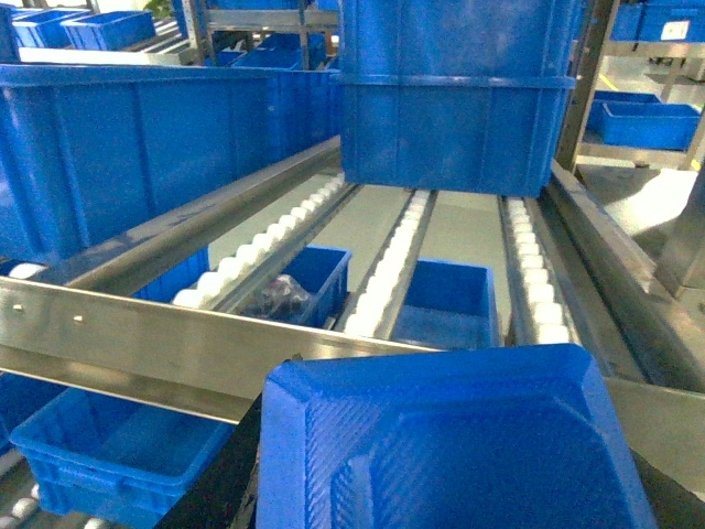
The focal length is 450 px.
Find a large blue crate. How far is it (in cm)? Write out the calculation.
Location: (492, 438)
Opposite edges: (261, 436), (622, 436)
Apparent span = 622 − 261 = 361 px
Actual span ≈ 5.3 cm
Distance = focal length × actual span / apparent span = 450 × 5.3 / 361 = 6.6 cm
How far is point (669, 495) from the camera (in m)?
0.066
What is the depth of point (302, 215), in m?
0.599
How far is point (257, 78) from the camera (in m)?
0.708
